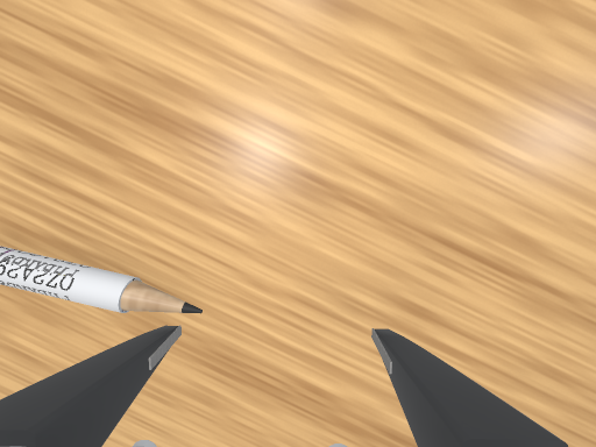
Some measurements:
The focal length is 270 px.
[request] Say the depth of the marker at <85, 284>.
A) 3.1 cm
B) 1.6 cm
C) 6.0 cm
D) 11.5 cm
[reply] D)
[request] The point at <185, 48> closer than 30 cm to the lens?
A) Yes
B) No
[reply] A)
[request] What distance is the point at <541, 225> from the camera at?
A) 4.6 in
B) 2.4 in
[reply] A)
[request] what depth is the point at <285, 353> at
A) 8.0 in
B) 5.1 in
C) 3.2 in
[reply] B)
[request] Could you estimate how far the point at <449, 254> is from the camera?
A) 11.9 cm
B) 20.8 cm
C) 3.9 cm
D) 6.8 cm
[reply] A)
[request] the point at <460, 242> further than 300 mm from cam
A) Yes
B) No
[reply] B)
